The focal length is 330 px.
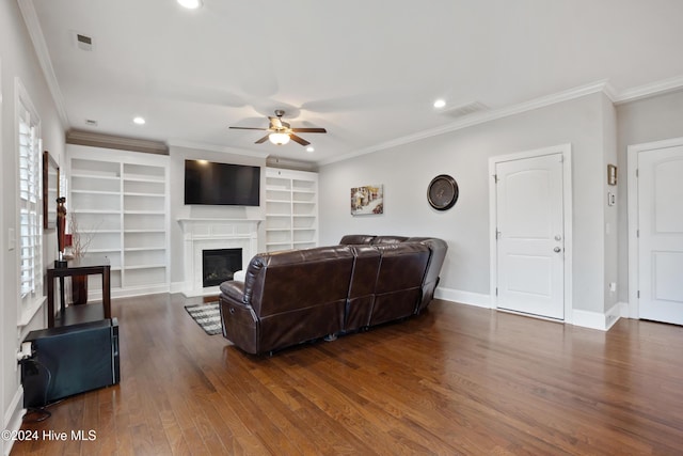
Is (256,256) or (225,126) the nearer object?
(256,256)

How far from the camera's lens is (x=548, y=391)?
7.79 feet

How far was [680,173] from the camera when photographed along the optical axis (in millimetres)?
3746

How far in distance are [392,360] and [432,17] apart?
2754 millimetres

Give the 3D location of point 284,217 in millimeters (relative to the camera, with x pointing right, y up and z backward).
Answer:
(-1306, 244, -7660)

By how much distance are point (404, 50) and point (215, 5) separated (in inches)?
61.7

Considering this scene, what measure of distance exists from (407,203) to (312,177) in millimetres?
2891

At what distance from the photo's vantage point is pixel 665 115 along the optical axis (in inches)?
150

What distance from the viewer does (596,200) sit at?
3.76m

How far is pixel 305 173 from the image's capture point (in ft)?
25.8

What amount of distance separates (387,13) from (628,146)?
11.8 ft

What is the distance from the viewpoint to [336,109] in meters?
4.42

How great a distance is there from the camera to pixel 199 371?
2732 millimetres

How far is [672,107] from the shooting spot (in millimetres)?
3742

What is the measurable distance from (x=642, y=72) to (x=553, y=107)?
0.83 m

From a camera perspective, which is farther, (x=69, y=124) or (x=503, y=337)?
(x=69, y=124)

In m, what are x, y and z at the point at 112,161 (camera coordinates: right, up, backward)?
(-3.75, 1.08, -5.48)

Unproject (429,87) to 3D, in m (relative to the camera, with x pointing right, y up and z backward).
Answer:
(0.98, 1.57, -3.72)

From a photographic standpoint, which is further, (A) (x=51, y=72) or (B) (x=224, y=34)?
(A) (x=51, y=72)

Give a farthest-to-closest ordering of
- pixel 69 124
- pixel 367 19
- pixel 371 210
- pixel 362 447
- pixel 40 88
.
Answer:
pixel 371 210, pixel 69 124, pixel 40 88, pixel 367 19, pixel 362 447

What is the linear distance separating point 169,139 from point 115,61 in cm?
280

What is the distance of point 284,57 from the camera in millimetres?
3061

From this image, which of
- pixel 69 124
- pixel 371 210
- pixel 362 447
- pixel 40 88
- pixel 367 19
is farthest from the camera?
pixel 371 210
